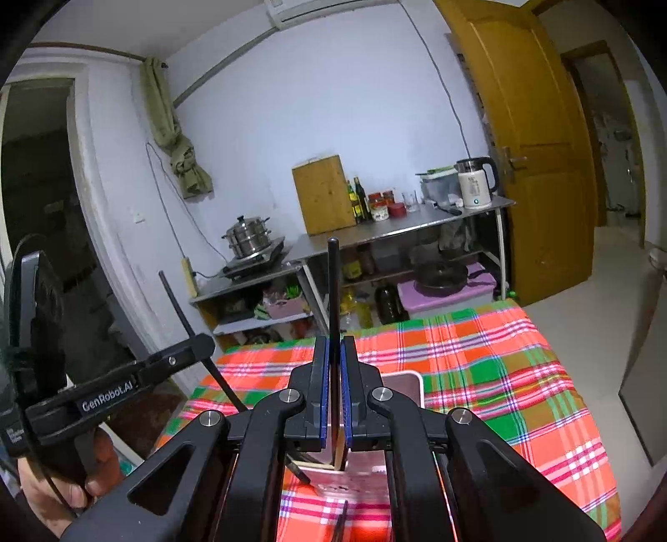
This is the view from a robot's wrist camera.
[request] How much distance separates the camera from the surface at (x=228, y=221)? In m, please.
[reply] Relative to the camera, the surface at (x=228, y=221) sits at a depth of 1.65 meters.
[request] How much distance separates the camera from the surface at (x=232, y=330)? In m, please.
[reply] Relative to the camera, the surface at (x=232, y=330) sits at a depth of 1.43 meters.
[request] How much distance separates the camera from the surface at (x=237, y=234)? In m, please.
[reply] Relative to the camera, the surface at (x=237, y=234) sits at a depth of 1.34 meters.
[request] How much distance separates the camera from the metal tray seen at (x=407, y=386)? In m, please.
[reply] Relative to the camera, the metal tray seen at (x=407, y=386) sits at a depth of 0.23 meters.
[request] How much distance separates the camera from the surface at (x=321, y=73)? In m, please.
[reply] Relative to the camera, the surface at (x=321, y=73) sits at a depth of 1.21 meters.
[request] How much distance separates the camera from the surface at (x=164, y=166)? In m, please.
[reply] Relative to the camera, the surface at (x=164, y=166) sits at a depth of 1.27 meters.
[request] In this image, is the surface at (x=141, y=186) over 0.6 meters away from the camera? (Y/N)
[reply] Y
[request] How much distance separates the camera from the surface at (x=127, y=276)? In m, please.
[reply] The image puts the surface at (x=127, y=276) at a depth of 0.99 meters.
